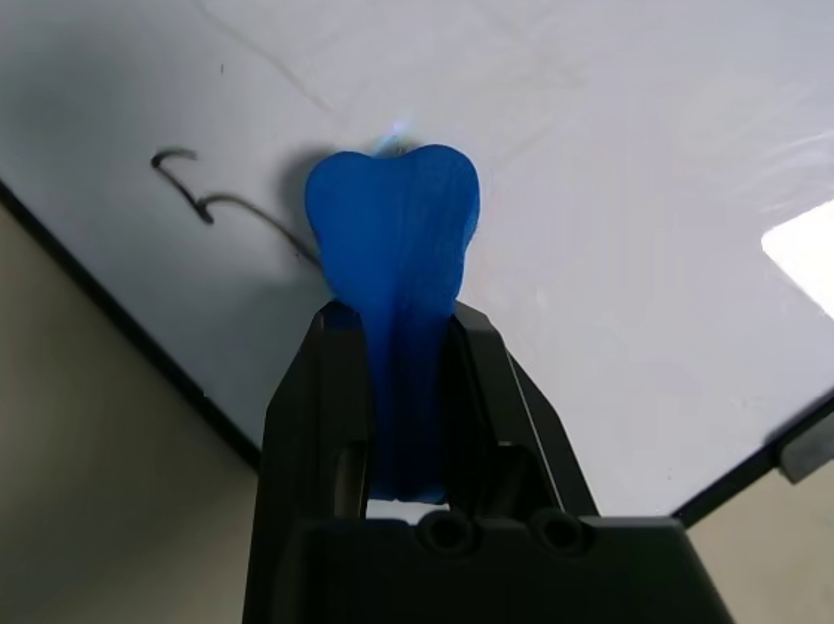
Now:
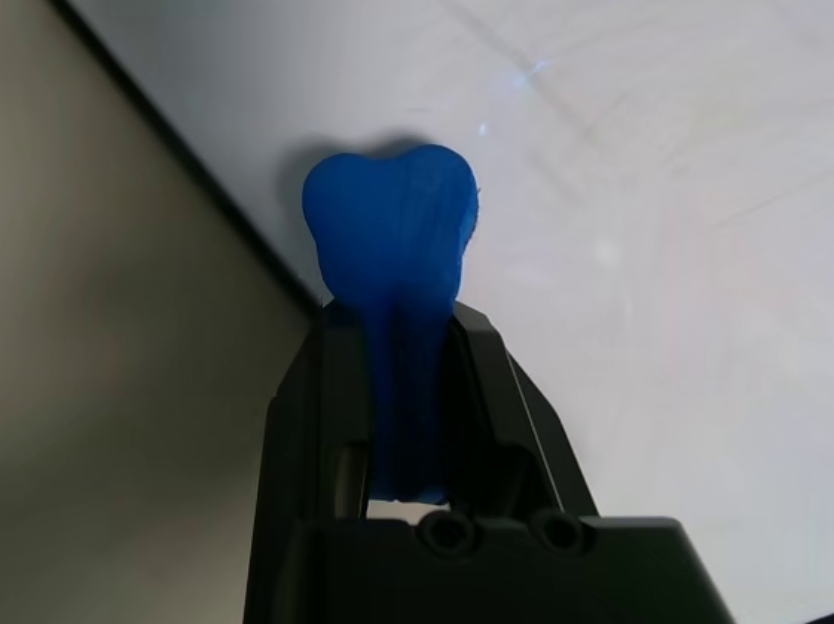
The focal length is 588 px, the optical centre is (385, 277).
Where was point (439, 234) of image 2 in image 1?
moved
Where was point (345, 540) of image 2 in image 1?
on the gripper
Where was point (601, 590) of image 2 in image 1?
on the gripper
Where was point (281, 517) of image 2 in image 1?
on the gripper
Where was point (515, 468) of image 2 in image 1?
on the gripper
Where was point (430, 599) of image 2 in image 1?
on the gripper
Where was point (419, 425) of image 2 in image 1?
moved
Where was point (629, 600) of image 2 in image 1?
on the gripper
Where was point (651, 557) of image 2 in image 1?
on the gripper
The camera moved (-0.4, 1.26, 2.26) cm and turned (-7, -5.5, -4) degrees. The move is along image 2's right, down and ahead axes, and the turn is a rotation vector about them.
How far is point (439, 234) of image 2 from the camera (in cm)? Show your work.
In image 1: it moved, so can't triangulate
Estimated depth ≈ 12.1 cm
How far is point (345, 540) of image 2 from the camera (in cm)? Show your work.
In image 1: it moves with the camera, so can't triangulate
Estimated depth ≈ 6.3 cm
